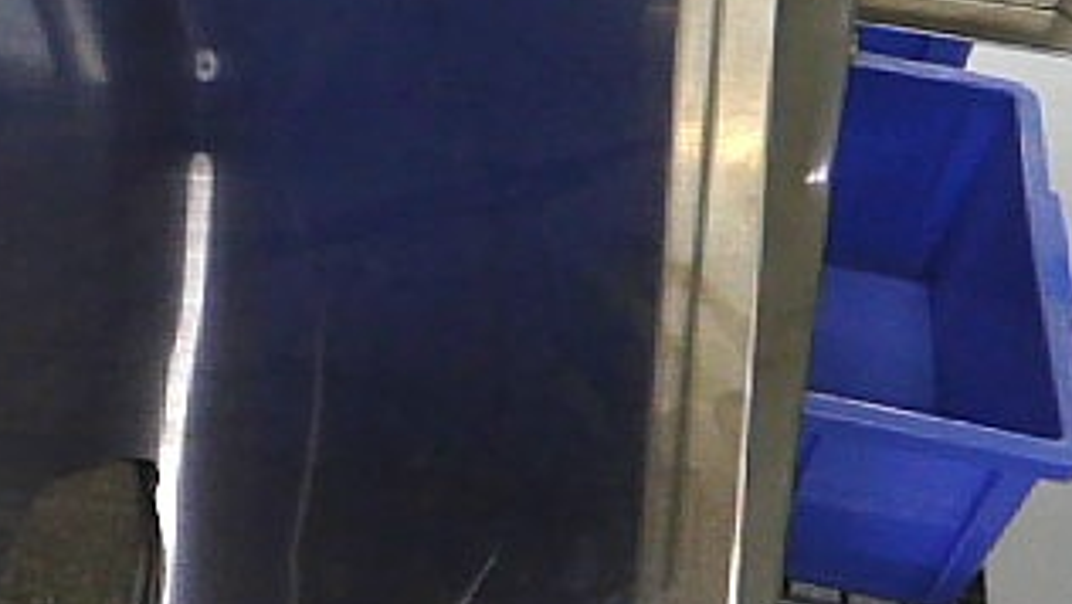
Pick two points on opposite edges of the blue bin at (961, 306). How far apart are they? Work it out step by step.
Real size ≈ 36.8 cm
Edges: (927, 601), (988, 79)
Apparent size = √((988 - 927)² + (601 - 79)²) = 526 px
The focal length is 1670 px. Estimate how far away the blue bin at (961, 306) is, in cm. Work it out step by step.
Depth = focal length · real size / apparent size = 1670 · 36.8 / 526 = 116.8 cm
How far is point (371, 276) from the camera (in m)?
0.47
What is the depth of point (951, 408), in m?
1.15
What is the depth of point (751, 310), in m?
0.44
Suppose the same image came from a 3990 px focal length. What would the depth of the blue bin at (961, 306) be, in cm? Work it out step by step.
Depth = focal length · real size / apparent size = 3990 · 36.8 / 526 = 279.1 cm
